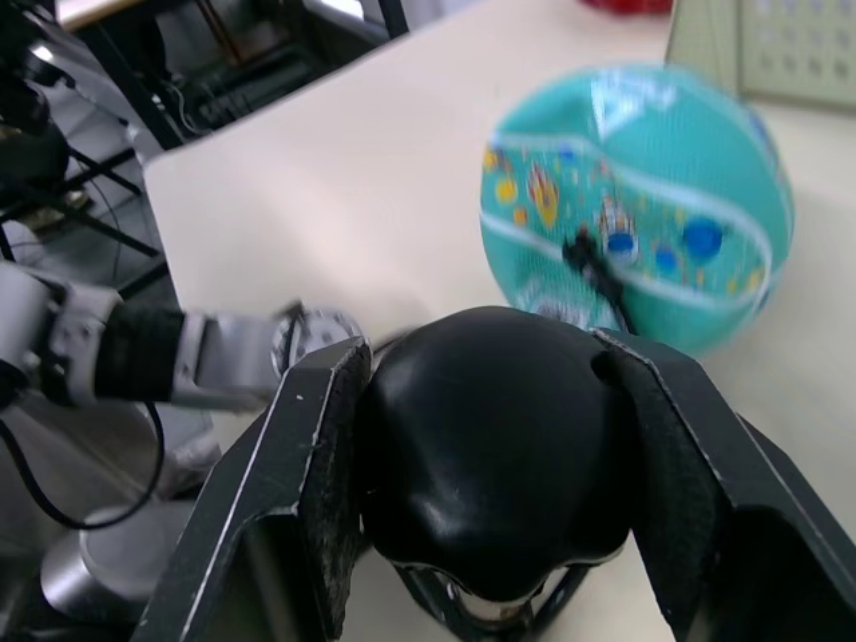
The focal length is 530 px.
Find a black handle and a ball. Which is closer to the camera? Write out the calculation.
Black handle: at (490, 456), depth ≈ 7.1 cm
Ball: at (637, 202), depth ≈ 26.8 cm
Depths: 7.1 < 26.8
Answer: black handle
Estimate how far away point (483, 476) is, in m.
0.069
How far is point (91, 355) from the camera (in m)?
0.286
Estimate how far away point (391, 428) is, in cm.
7.7
